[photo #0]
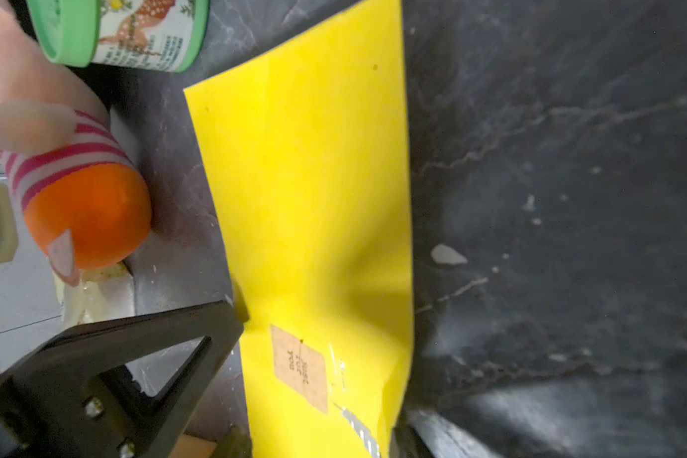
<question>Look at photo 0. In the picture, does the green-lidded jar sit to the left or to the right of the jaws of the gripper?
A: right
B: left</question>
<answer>B</answer>
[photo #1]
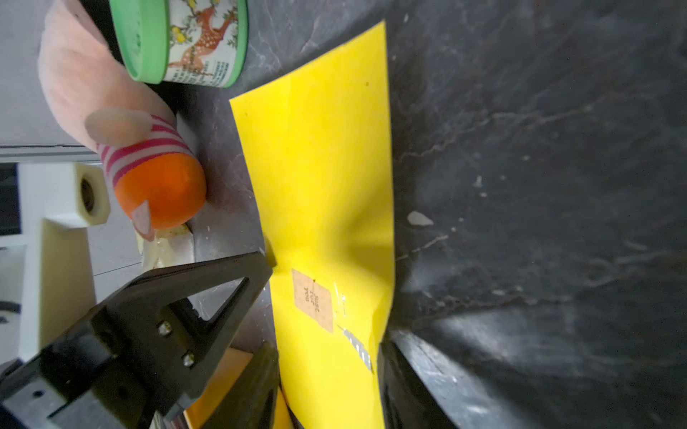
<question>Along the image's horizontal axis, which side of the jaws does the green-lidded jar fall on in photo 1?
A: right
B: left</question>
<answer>B</answer>
